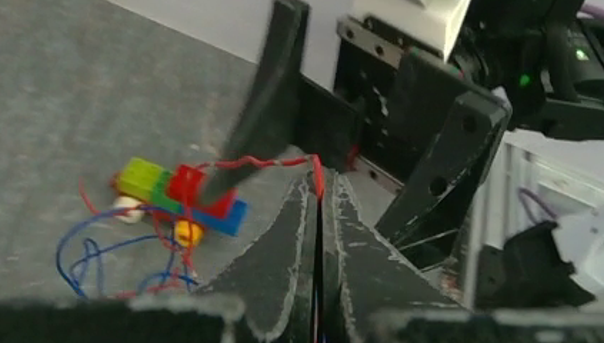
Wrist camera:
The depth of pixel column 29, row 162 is 66.2 cm.
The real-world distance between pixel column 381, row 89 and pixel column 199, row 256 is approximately 36.7 cm.
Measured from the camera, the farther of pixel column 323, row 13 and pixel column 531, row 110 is pixel column 323, row 13.
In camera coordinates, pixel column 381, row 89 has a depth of 33.7 cm.
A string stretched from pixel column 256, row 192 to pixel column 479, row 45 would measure 41.3 cm.
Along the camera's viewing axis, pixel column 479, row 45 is 35.1 cm out.
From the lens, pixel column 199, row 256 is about 64.6 cm away.
